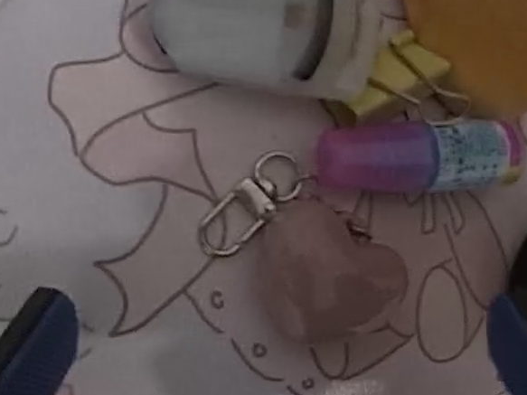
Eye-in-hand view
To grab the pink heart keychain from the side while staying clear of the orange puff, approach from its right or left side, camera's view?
left
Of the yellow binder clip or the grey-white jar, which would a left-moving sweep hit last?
the grey-white jar
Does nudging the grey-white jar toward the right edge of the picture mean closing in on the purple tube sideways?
yes
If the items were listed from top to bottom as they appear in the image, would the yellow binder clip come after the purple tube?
no
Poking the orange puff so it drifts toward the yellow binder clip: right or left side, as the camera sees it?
right
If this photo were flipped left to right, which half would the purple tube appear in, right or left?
left
